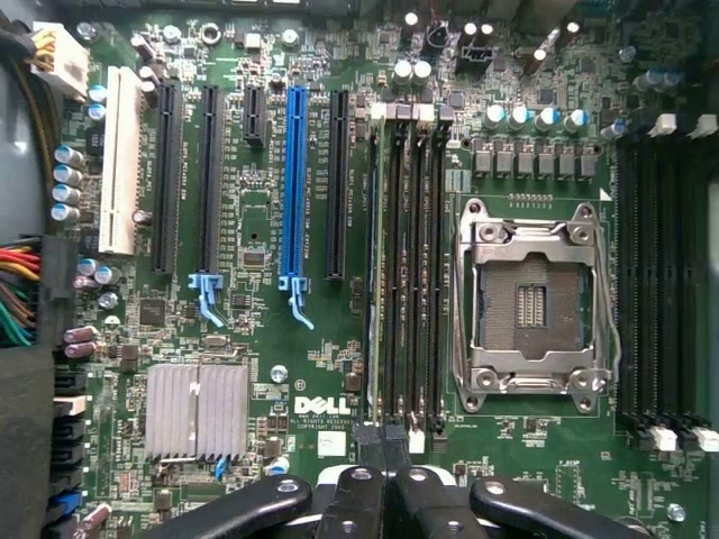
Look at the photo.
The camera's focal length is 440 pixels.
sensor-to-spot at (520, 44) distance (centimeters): 22
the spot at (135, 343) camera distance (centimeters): 21
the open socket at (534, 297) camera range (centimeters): 22
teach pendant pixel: No teach pendant visible
